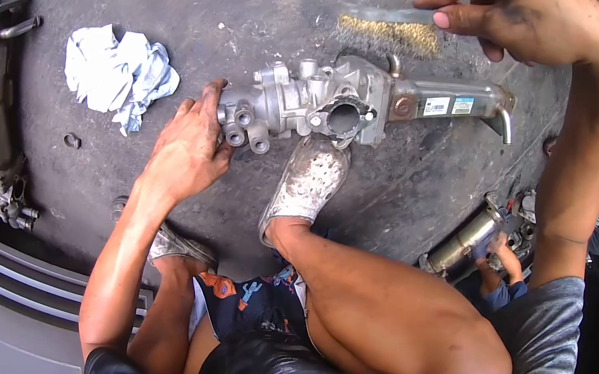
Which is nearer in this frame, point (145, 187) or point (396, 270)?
point (145, 187)

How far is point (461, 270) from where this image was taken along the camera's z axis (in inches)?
41.74

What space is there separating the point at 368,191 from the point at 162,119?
0.448m

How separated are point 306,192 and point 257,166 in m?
0.102

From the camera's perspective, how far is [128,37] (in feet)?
0.760

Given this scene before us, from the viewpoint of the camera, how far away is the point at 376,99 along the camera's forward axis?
0.281 m

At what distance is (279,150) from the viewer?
1.438 ft

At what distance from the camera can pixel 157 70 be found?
268 millimetres

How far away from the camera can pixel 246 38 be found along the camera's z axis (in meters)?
0.299

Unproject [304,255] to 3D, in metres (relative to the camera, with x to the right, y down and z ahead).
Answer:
(0.008, 0.106, 0.382)

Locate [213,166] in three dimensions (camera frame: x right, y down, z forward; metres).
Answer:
(-0.095, -0.022, 0.271)

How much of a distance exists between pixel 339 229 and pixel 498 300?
0.774 metres

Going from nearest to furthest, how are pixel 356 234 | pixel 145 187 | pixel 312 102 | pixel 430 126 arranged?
pixel 145 187, pixel 312 102, pixel 430 126, pixel 356 234

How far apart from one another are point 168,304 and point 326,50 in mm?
490

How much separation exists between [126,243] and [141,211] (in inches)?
1.57

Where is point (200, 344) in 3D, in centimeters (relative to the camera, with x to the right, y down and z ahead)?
(-14.9, 24.4, 31.3)

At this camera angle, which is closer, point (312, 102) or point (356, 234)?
point (312, 102)

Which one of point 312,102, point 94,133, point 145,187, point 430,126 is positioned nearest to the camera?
point 145,187

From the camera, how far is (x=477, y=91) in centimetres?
33.3

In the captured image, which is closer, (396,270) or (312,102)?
(396,270)

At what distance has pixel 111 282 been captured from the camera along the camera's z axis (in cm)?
20.3

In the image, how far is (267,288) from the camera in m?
0.432

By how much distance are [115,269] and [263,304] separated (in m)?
0.252
